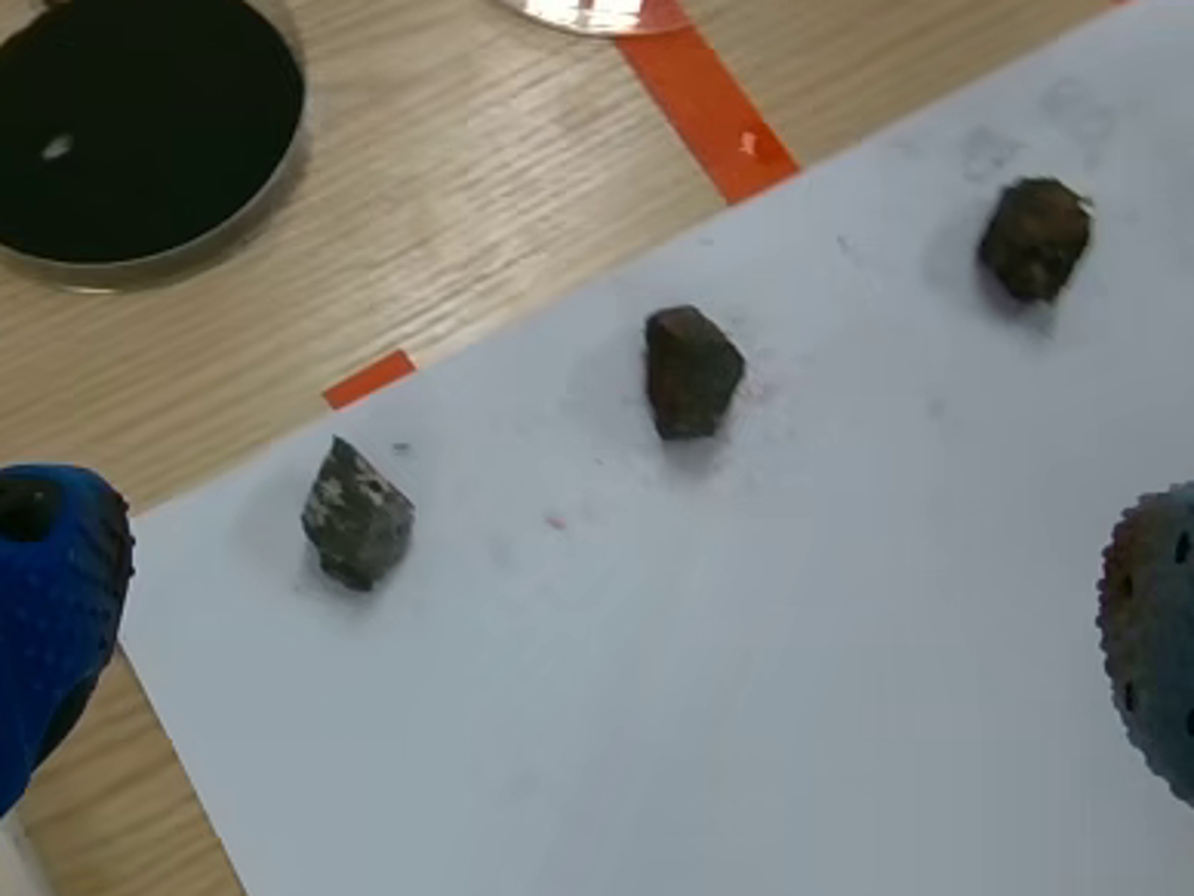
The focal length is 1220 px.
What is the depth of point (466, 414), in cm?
25.8
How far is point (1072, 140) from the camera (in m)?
0.283
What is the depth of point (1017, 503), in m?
0.256
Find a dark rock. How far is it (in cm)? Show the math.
Location: (355, 509)
Edge pixels: (317, 552), (384, 480)
Size in pixels = sqrt((384 - 317)^2 + (552 - 480)^2) = 98 px
True size ≈ 2.0 cm
Distance from the camera = focal length * true size / size in pixels = 1220 * 2.0 / 98 = 24.9 cm
